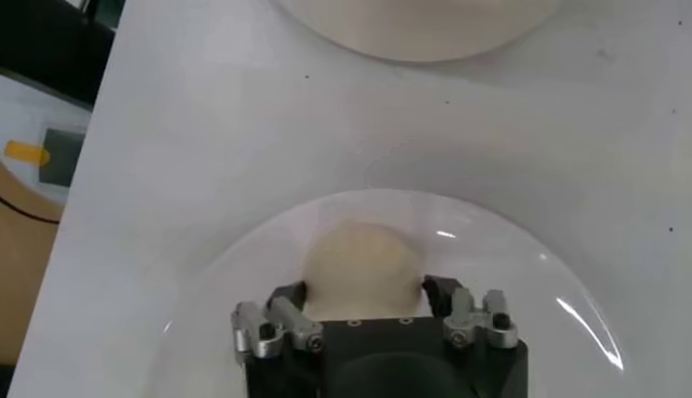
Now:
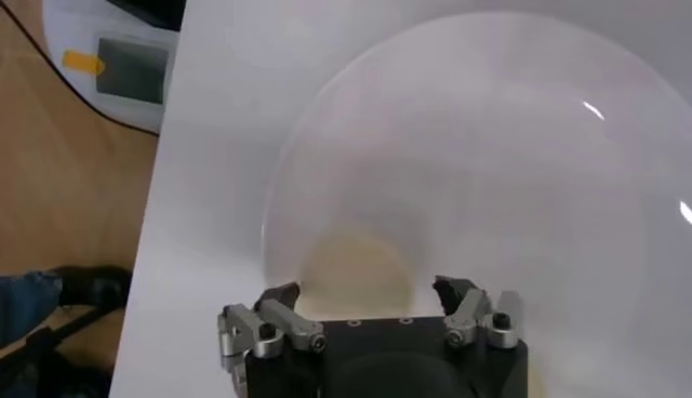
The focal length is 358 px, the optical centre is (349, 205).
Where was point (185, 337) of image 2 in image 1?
out of view
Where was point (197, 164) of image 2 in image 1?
[74, 337]
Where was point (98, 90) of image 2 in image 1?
[41, 180]
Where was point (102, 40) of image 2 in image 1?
[49, 131]
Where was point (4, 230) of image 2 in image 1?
out of view
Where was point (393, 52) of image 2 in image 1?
[281, 222]
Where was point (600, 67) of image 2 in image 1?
[492, 233]
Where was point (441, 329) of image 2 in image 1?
on the gripper
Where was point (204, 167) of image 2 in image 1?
[82, 339]
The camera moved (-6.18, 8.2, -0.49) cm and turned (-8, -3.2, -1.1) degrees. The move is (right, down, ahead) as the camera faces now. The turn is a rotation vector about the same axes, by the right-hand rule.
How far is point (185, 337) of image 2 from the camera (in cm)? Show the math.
Match in image 1: out of view, so can't triangulate
Depth by eye ≈ 26.6 cm
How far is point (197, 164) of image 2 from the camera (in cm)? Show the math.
Match in image 1: (74, 337)
Lens distortion: small
With the camera's turn undone = (74, 337) rotated by (8, 3.2, 1.1) degrees = (112, 274)
Shift in y = 274 - 164 = 110 px
Pixels from centre = 274 - 205 = 69 px
Depth = (focal length × move down - pixels from centre × move ahead) / shift = (358 × 8.2 - 69 × (-0.49)) / 110 = (2935.6 - (-33.81)) / 110 = 2969.41 / 110 = 27.0 cm
